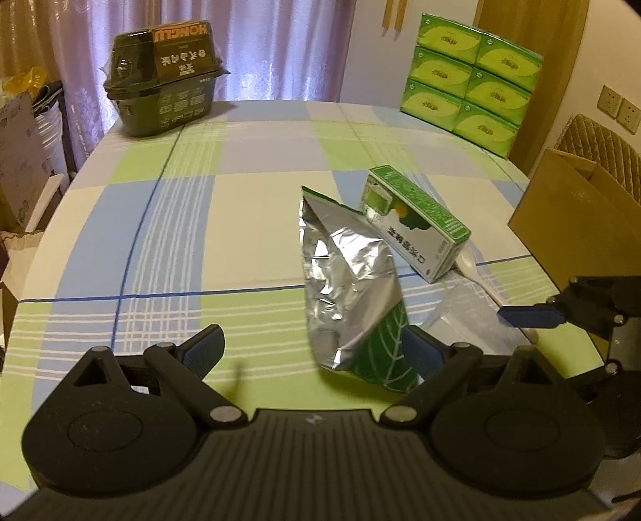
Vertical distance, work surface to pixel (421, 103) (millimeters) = 39
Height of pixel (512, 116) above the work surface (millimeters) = 100
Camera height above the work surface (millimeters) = 193
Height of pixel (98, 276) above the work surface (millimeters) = 0
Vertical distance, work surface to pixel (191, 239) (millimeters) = 0
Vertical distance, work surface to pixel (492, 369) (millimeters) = 119
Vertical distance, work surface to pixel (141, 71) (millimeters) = 114
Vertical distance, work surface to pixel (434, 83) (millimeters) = 93
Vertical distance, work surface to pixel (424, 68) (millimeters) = 117
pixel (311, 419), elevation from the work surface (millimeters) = 126
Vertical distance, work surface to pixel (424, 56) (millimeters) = 145
